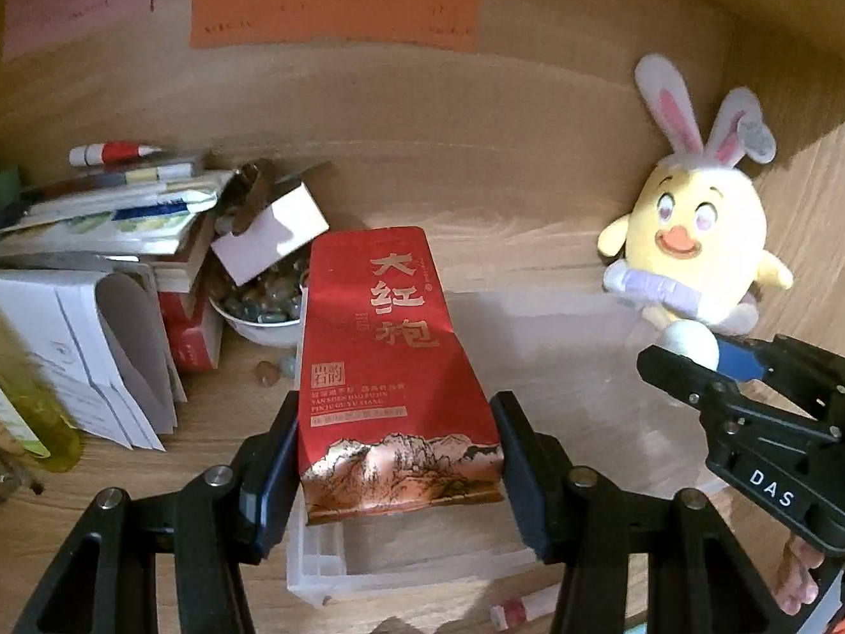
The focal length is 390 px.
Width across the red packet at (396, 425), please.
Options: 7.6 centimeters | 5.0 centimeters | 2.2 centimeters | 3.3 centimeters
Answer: 5.0 centimeters
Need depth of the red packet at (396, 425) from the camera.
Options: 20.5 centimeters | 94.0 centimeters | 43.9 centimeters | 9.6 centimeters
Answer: 9.6 centimeters
